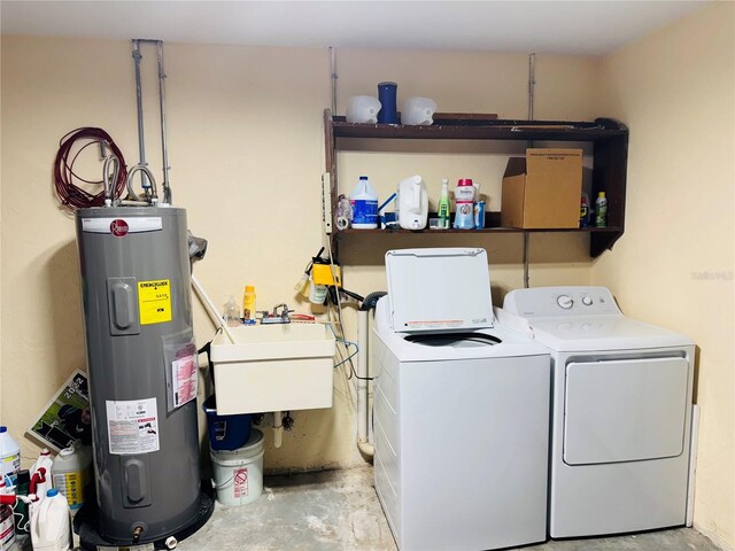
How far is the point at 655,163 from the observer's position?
2283mm

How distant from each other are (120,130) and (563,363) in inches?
88.2

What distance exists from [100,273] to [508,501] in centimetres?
183

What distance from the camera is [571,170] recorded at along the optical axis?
2387mm

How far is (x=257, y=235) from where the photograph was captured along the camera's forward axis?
8.20 ft

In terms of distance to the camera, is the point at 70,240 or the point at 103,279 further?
the point at 70,240

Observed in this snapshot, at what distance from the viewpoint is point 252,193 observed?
247cm

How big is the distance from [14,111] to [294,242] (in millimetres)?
1403

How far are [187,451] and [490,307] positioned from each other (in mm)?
1504

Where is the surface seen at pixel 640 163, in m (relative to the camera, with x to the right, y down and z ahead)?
(1.31, -0.54, 2.38)

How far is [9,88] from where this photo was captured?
226cm

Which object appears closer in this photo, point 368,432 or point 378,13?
point 378,13

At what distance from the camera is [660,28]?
2.21 metres

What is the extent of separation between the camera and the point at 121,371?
77.0 inches

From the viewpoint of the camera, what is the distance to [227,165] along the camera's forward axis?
8.02ft

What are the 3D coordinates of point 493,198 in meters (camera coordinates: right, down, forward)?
(0.67, -0.42, 2.65)

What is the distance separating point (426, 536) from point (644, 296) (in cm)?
150

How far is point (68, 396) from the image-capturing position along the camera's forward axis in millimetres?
2410

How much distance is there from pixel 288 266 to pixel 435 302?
2.57ft

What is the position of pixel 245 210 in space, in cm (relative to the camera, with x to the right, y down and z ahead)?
(-61, -32, 248)
